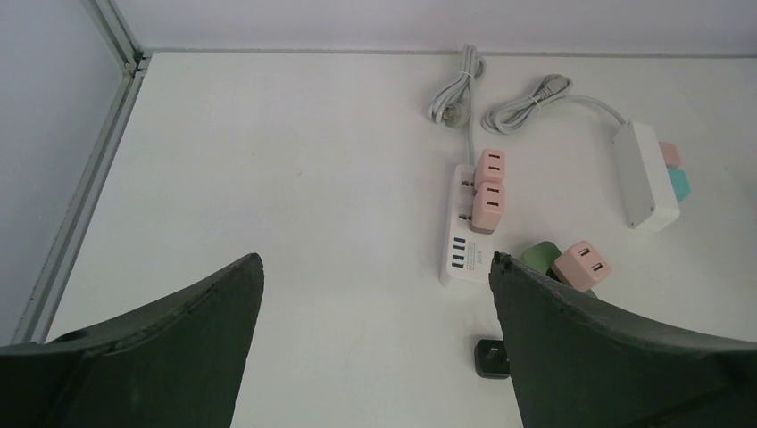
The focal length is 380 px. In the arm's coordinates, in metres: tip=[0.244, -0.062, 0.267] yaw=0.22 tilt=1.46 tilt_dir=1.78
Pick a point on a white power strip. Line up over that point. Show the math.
White power strip: pixel (467, 234)
Spot straight below the gripper: (361, 381)
Gap right in the picture ≈ 0.115 m
Gap up in the picture ≈ 0.151 m
Picture right, in the arm's axes = (cos(yaw), sin(yaw)) = (cos(0.22), sin(0.22)) = (0.976, 0.218)
Picture up, in the arm's axes = (-sin(yaw), cos(yaw)) = (-0.218, 0.976)
Move = gap right * picture right + gap up * picture up = 0.115 * (0.976, 0.218) + 0.151 * (-0.218, 0.976) = (0.079, 0.172) m
Target = tip + move = (0.244, -0.062) + (0.079, 0.172) = (0.323, 0.110) m
Length of the move = sqrt(0.079^2 + 0.172^2) = 0.189 m
Lined up before the move (within 0.02 m)? 0.189 >= 0.02, so no
